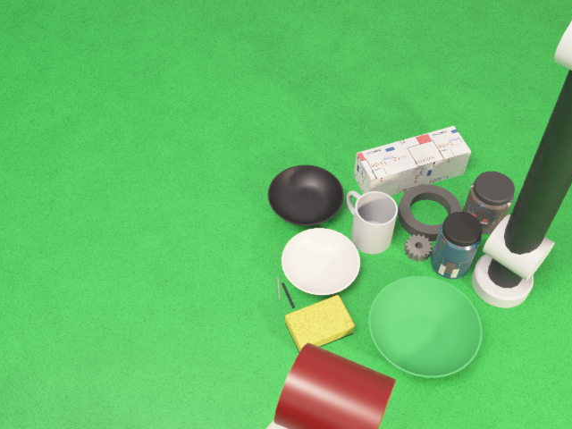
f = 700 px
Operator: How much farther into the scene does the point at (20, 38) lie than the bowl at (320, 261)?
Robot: 0.36 m
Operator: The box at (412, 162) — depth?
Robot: 1.33 m
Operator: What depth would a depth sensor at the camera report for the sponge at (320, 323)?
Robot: 1.18 m
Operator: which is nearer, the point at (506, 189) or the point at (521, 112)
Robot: the point at (506, 189)
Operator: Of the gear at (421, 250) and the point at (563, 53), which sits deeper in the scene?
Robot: the gear at (421, 250)
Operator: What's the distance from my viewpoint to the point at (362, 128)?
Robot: 1.48 m
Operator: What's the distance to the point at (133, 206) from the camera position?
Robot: 1.36 m
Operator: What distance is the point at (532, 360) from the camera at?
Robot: 1.18 m
